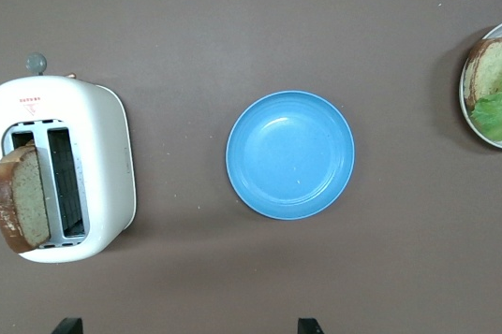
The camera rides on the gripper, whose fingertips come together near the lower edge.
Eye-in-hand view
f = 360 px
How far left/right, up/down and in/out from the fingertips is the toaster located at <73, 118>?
Left: 15.1 cm, then up: 12.0 cm, then forward: 25.9 cm.
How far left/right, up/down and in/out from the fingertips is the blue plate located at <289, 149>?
Right: 12.8 cm, then up: 8.8 cm, then forward: 41.9 cm.
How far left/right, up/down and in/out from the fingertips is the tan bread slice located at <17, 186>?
Left: 19.0 cm, then up: 4.6 cm, then forward: 20.5 cm.
